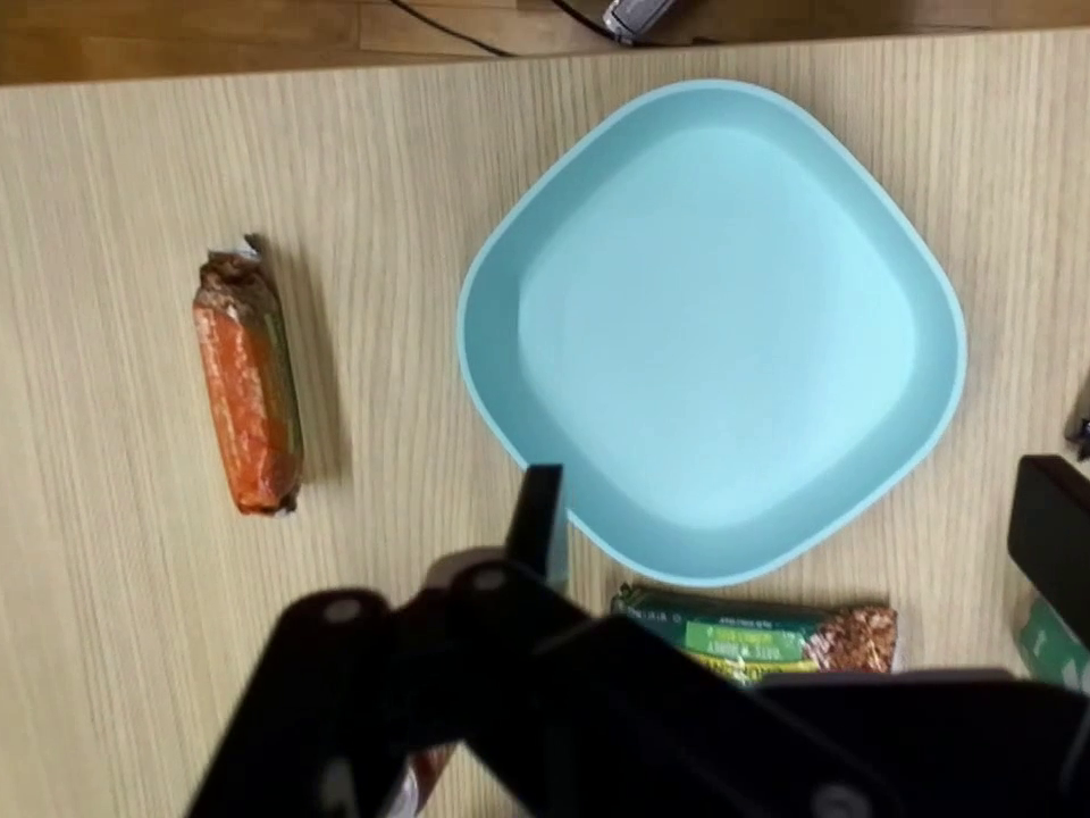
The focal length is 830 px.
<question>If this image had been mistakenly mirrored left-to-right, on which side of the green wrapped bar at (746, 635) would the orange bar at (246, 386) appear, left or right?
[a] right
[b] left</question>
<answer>[a] right</answer>
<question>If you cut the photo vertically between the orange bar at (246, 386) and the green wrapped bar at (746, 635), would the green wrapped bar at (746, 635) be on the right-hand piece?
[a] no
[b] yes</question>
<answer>[b] yes</answer>
